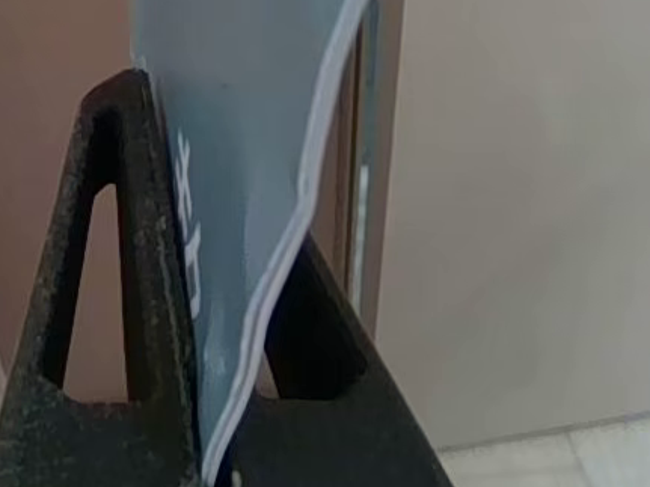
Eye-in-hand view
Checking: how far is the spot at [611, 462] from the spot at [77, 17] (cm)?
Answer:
About 65.0 cm, straight-line.
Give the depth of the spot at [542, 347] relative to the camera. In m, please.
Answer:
Close to 0.879 m.
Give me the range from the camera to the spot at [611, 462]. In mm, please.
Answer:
Roughly 1002 mm from the viewpoint.
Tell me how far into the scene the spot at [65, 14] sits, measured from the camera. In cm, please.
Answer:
Its depth is about 61.8 cm.
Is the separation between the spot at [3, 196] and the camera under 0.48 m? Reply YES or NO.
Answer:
NO
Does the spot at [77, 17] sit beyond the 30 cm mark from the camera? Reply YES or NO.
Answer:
YES
